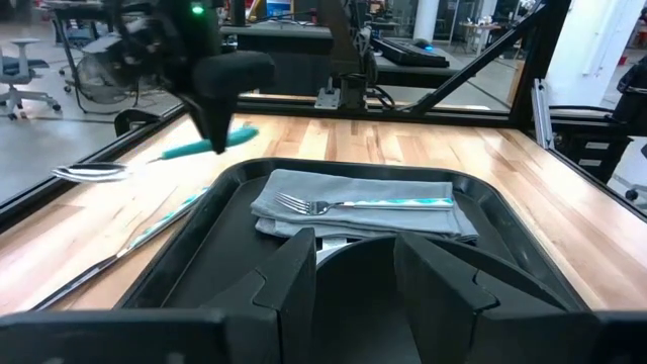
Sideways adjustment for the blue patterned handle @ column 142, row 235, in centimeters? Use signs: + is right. -20.8
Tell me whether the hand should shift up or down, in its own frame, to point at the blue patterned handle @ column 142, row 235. down
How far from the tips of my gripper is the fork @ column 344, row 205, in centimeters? 27.7
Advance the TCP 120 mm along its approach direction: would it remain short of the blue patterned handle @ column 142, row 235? Yes
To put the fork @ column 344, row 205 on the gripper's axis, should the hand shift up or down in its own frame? down
